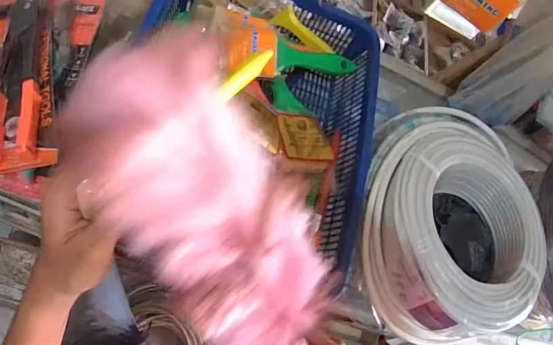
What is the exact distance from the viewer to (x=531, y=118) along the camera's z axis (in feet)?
2.125

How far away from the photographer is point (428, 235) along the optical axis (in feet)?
1.302

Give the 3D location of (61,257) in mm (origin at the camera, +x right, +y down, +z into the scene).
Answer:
(-127, 53, 225)

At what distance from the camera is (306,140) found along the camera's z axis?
0.461 meters

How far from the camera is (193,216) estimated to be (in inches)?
8.11

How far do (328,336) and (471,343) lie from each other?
324 millimetres

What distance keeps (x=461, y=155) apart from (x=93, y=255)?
1.343ft

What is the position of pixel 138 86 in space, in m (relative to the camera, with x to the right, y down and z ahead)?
(-0.061, -0.040, 0.180)

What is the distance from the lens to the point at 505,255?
0.463 m

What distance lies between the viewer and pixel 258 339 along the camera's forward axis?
267 mm

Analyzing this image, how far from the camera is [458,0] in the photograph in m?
0.398

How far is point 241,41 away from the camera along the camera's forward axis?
42.5cm

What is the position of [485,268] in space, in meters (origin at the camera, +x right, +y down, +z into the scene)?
(0.266, 0.112, 0.463)

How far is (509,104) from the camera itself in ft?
1.800
